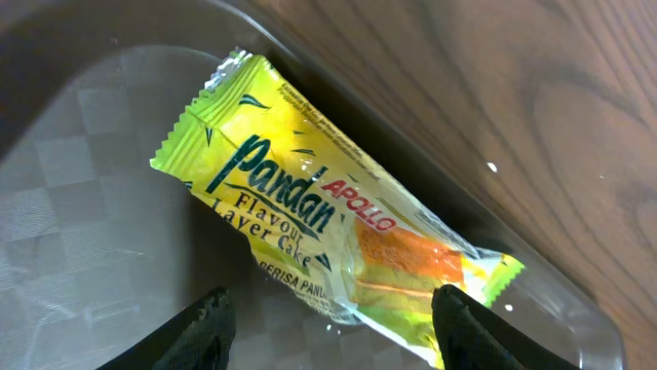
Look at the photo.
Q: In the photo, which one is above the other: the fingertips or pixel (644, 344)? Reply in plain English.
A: The fingertips appear above pixel (644, 344) in the photo.
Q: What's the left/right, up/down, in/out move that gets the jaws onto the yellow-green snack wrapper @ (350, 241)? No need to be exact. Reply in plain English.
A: 8 mm to the right, 1 mm up and 29 mm forward, gripper frame.
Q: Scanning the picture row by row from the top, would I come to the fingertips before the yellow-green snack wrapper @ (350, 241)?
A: No.
